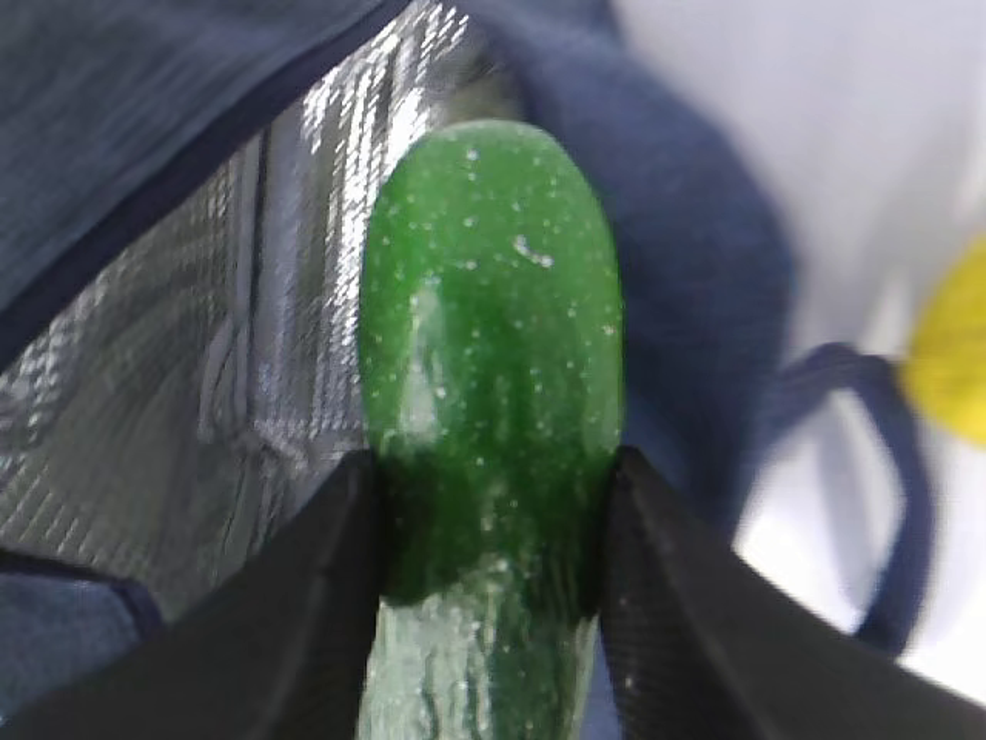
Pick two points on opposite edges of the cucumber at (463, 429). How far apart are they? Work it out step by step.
True size ≈ 3.8 cm
Endpoints: (365, 429), (621, 430)
Apparent size = √((621 - 365)² + (430 - 429)²) = 256 px
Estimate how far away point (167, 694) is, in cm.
6.1
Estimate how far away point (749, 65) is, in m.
0.24
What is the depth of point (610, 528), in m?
0.10
